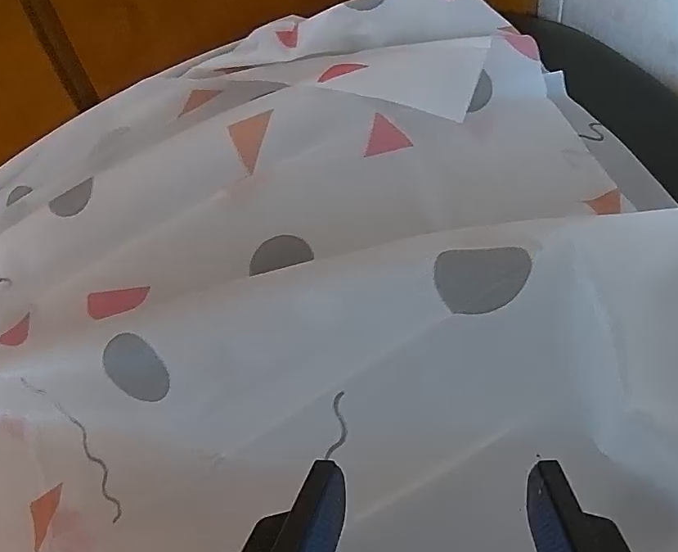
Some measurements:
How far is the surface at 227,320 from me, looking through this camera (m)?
0.174
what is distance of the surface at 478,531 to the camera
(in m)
0.150
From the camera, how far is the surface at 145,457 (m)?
0.192
